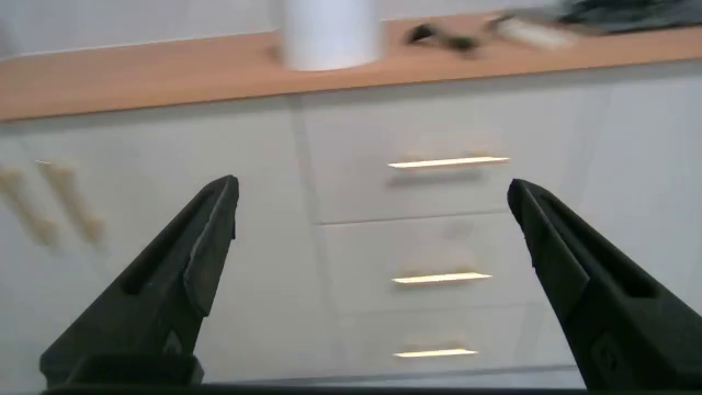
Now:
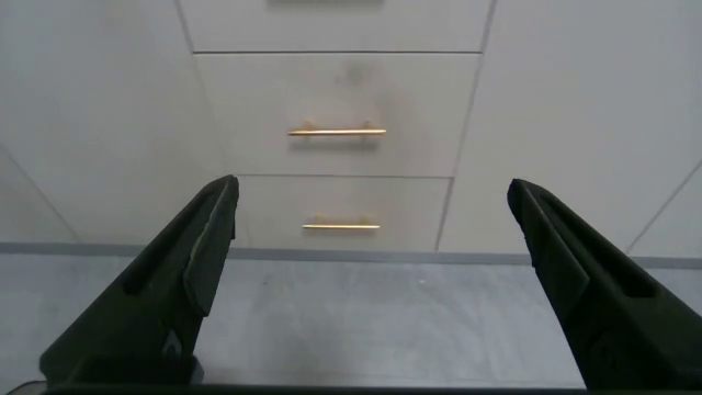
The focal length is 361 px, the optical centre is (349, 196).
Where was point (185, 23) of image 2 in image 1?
[311, 216]
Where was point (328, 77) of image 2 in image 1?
[425, 244]
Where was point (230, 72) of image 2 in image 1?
[341, 248]
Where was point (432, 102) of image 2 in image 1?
[512, 255]
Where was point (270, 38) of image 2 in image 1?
[380, 222]
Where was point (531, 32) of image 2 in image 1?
[593, 201]
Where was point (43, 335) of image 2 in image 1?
out of view
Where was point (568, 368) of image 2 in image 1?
out of view
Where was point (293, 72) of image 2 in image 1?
[396, 244]
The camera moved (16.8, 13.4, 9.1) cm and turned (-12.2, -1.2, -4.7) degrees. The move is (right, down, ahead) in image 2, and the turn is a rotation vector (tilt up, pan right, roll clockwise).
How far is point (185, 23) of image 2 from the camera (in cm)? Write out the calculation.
Match in image 1: (311, 216)
Lens distortion: small
With the camera's turn undone = (311, 216) rotated by (12.2, 1.2, 4.7) degrees = (320, 136)
Disparity in x = 320 - 185 = 135 px
Pixels from centre = 320 - 349 = -29 px
Depth = (focal length × move right - pixels from centre × move ahead) / disparity = (361 × 16.8 - (-29) × 9.1) / 135 = (6064.8 - (-263.9)) / 135 = 6328.7 / 135 = 46.9 cm
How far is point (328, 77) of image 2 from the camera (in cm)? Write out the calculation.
Match in image 1: (425, 244)
Lens distortion: small
With the camera's turn undone = (425, 244) rotated by (12.2, 1.2, 4.7) degrees = (431, 173)
Disparity in x = 431 - 328 = 103 px
Pixels from centre = 431 - 349 = 82 px
Depth = (focal length × move right - pixels from centre × move ahead) / disparity = (361 × 16.8 - 82 × 9.1) / 103 = (6064.8 - 746.2) / 103 = 5318.6 / 103 = 51.6 cm
